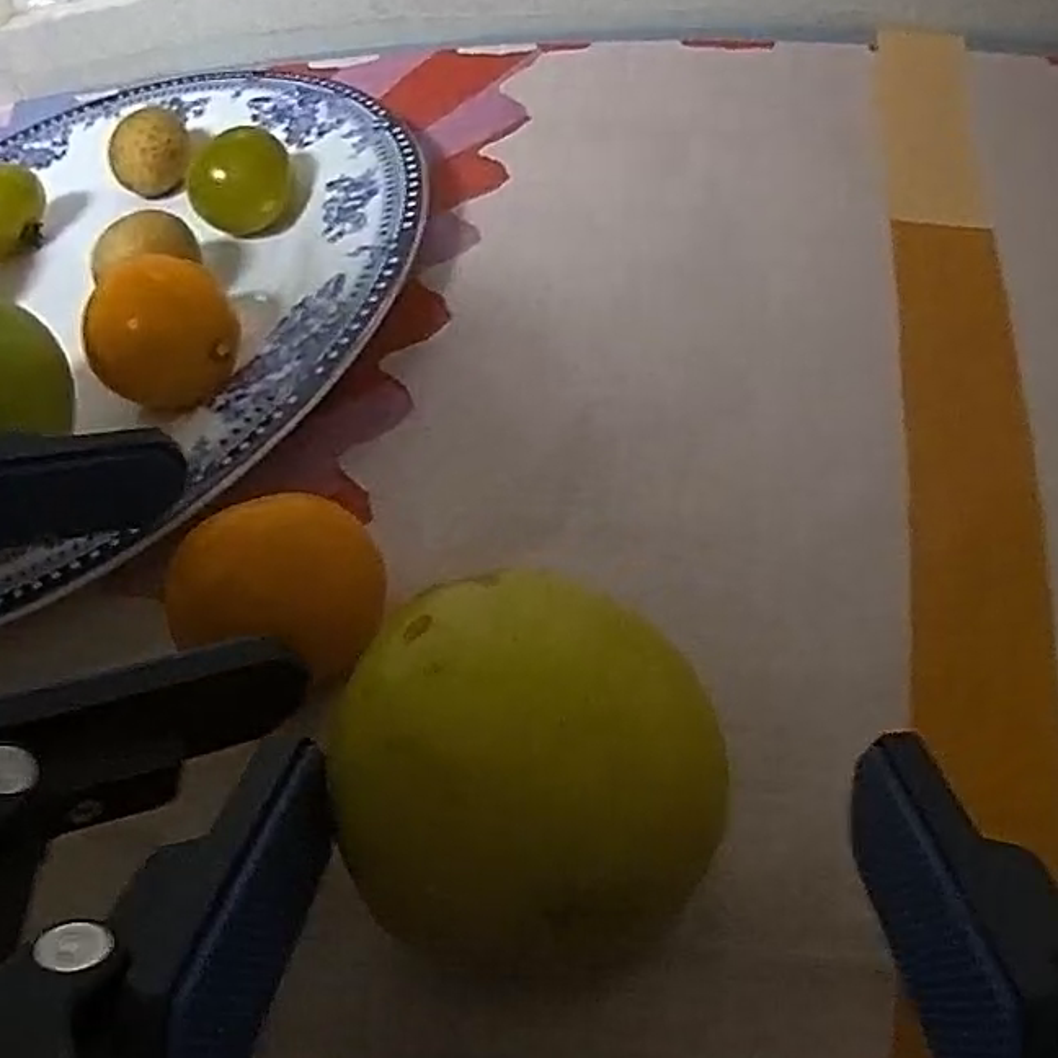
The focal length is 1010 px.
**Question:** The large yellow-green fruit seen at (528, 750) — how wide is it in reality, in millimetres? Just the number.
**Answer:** 45

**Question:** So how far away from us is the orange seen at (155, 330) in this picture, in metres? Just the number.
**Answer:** 0.187

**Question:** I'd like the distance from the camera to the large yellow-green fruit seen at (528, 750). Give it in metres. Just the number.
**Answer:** 0.100

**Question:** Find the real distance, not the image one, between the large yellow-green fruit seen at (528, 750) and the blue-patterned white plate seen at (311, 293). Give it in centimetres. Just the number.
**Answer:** 14.1

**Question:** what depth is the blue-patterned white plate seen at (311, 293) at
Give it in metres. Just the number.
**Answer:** 0.211

